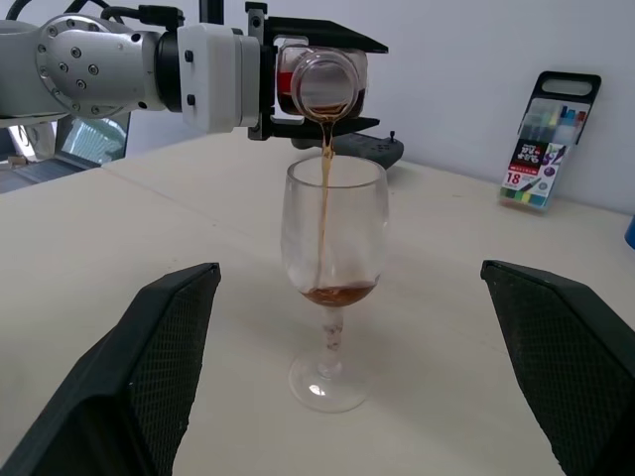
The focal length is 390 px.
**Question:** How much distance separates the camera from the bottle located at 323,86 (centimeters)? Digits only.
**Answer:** 22.7

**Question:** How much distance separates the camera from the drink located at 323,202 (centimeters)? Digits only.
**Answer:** 22.0

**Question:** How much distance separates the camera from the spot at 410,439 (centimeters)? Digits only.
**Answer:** 27.8

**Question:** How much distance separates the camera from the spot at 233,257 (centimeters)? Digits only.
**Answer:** 47.9

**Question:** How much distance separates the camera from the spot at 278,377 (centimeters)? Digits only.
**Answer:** 32.4

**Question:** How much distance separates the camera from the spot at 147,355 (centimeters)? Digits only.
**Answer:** 6.3

